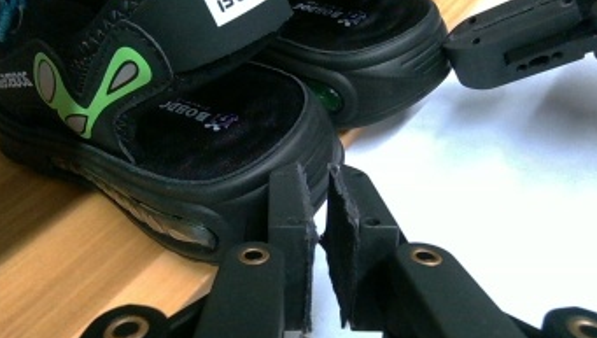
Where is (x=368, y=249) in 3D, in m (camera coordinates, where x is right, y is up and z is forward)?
(0.013, -0.016, 0.074)

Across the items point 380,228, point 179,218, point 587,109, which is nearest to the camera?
point 380,228

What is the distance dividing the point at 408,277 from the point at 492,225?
9.7 centimetres

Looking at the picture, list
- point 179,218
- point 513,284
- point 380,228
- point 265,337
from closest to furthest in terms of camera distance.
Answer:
point 265,337, point 380,228, point 179,218, point 513,284

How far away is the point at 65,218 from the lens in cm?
14.7

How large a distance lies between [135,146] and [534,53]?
134 mm

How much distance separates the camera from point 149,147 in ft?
0.332

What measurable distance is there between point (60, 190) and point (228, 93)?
92 millimetres

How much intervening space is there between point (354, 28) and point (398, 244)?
0.096 meters

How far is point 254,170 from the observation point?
3.59 inches

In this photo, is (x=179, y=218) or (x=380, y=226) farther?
(x=179, y=218)

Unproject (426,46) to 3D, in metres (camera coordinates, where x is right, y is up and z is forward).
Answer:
(0.047, 0.046, 0.143)

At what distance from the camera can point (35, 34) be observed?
0.092m

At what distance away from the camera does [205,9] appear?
0.075 meters

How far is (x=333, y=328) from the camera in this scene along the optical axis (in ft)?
0.393

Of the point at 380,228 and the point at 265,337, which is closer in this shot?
the point at 265,337

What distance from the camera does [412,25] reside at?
0.450 feet

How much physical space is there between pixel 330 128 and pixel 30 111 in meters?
0.098

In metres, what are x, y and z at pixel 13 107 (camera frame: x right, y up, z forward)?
(-0.102, 0.022, 0.130)

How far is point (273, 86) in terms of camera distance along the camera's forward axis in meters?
0.119

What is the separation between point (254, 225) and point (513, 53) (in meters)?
0.113

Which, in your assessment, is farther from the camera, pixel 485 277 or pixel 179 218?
pixel 485 277

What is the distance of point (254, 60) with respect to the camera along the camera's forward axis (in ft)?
0.502
